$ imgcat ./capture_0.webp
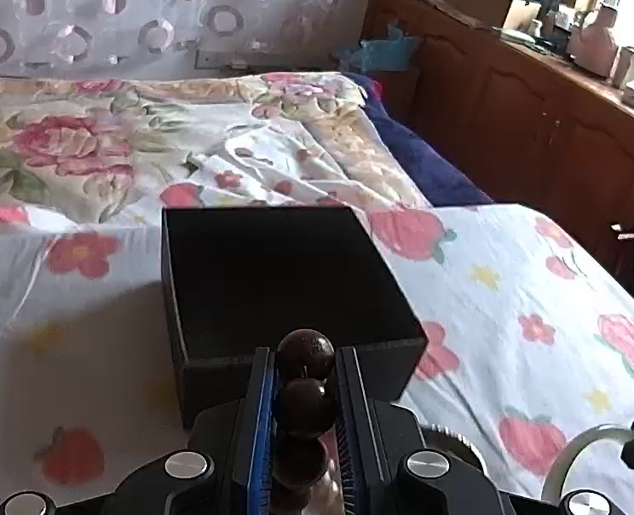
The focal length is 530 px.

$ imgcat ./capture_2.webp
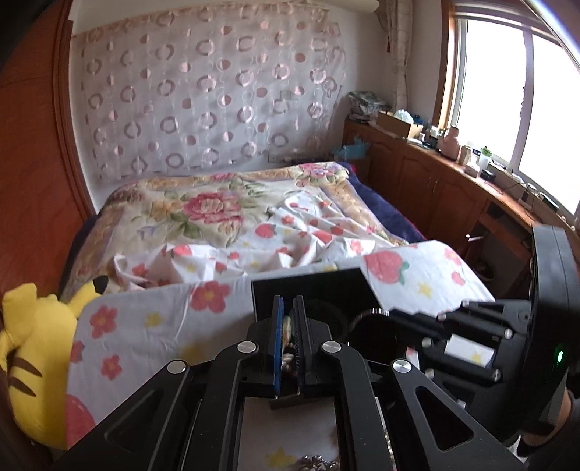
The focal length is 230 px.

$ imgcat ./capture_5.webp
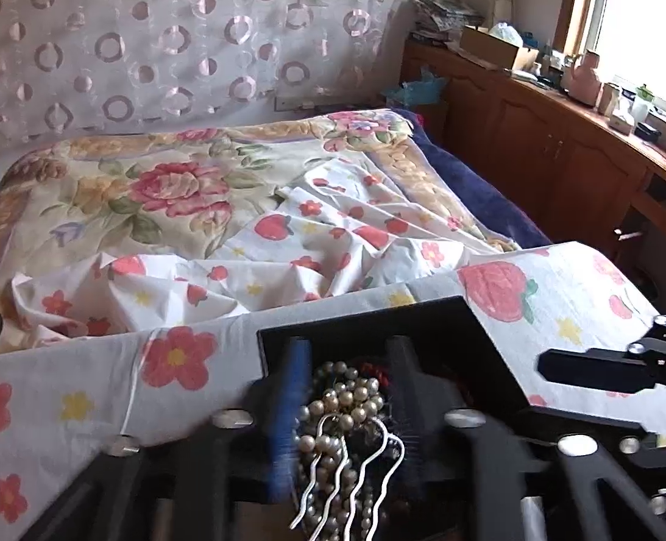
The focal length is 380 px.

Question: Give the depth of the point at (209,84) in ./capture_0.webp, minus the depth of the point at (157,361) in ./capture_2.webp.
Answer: 1.14 metres

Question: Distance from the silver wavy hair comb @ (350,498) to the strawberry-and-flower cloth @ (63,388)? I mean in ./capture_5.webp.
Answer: around 0.21 metres

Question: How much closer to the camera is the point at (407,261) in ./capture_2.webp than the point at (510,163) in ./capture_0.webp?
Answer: 1.29 metres

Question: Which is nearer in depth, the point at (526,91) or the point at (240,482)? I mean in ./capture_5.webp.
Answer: the point at (240,482)

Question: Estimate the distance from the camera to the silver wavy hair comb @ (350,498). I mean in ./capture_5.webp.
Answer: around 0.14 metres

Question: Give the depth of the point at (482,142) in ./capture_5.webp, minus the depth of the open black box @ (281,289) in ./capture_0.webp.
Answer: 1.24 metres

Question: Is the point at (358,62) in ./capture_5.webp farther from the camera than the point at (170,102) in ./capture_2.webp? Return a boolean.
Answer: true

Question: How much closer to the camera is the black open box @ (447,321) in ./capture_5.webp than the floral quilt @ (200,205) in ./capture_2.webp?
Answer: 0.74 metres

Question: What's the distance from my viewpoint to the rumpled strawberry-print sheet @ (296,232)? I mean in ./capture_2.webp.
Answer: around 0.81 metres

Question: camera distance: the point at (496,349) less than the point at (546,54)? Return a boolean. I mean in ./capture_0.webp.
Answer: true

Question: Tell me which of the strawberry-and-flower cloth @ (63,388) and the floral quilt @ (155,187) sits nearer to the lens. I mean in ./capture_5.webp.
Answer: the strawberry-and-flower cloth

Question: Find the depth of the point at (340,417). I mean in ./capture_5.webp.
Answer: around 0.18 metres

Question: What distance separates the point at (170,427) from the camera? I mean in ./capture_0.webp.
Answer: around 0.26 metres

